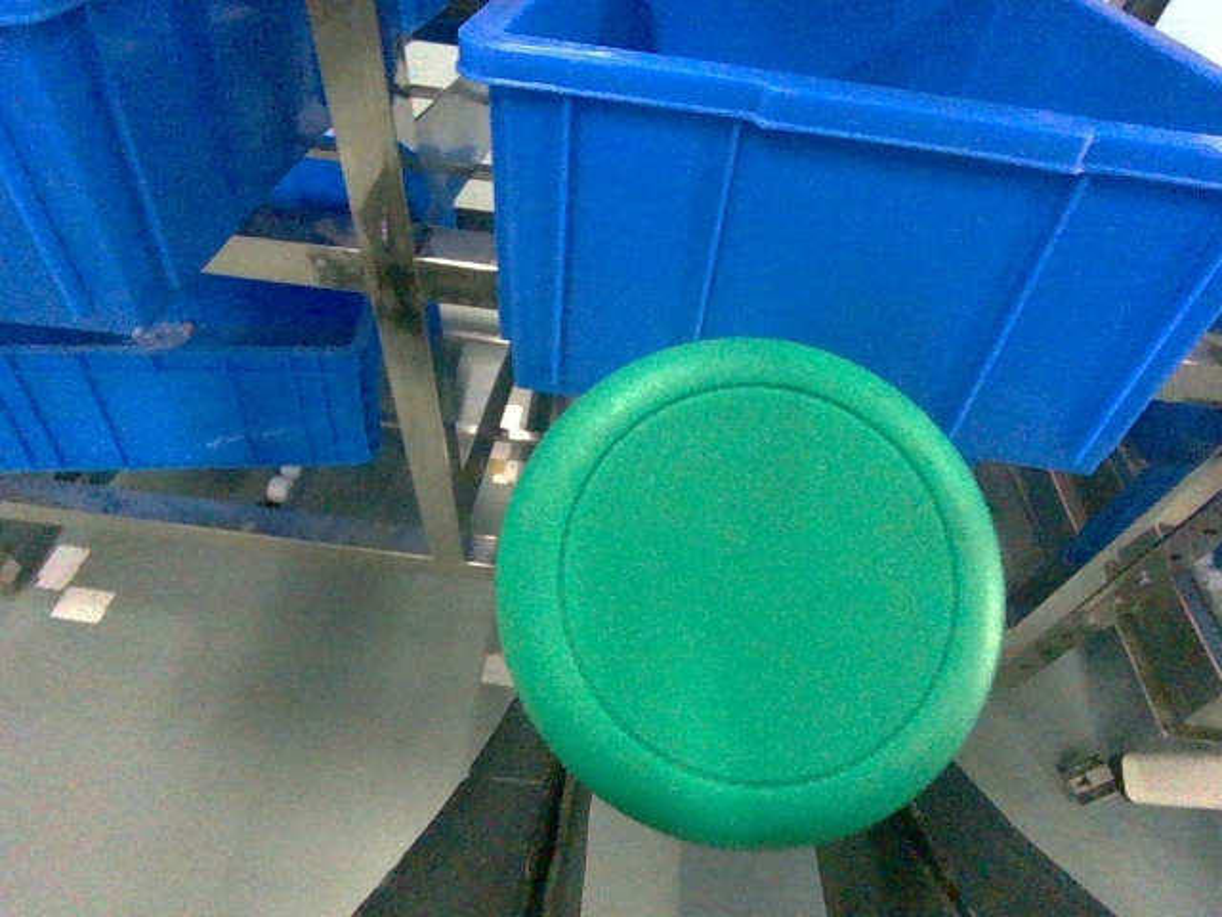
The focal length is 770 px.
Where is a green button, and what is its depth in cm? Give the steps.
Position in the image: (749, 595)
Opposite edges: (749, 339), (749, 847)
Size in the image = 847 − 339 = 508 px
Actual size ≈ 4.2 cm
Distance from the camera = focal length × actual size ÷ size in the image = 770 × 4.2 ÷ 508 = 6.4 cm
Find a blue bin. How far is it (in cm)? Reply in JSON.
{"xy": [860, 230], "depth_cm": 31.7}
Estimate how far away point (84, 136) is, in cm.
35.1
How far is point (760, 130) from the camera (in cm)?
29.3
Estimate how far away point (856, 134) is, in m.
0.281
